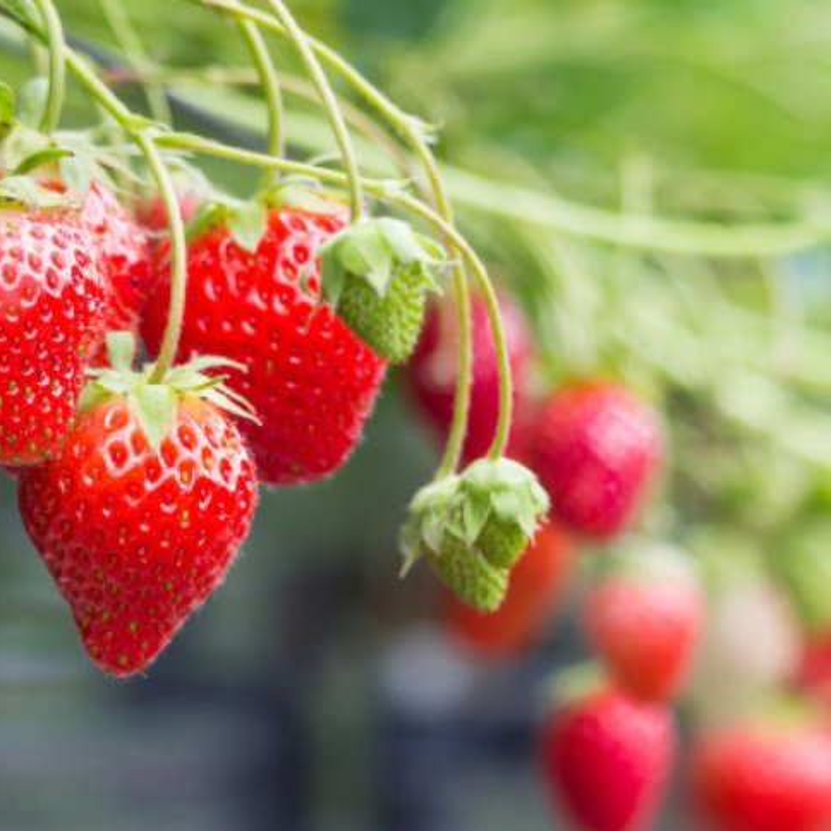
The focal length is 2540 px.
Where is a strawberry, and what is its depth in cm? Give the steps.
Location: (143, 507)
Edges: (105, 668), (174, 370)
Span in pixels = sqrt((174 - 105)^2 + (668 - 370)^2) = 306 px
Physical span: about 4.6 cm
Distance from the camera = focal length * physical span / span in pixels = 2540 * 4.6 / 306 = 38.2 cm
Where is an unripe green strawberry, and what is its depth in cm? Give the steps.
Location: (476, 527)
Edges: (440, 576), (522, 466)
Span in pixels = sqrt((522 - 440)^2 + (576 - 466)^2) = 137 px
Physical span: about 2.1 cm
Distance from the camera = focal length * physical span / span in pixels = 2540 * 2.1 / 137 = 38.9 cm
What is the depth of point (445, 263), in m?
0.363
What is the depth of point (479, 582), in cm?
38.0
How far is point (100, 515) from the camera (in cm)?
37.5
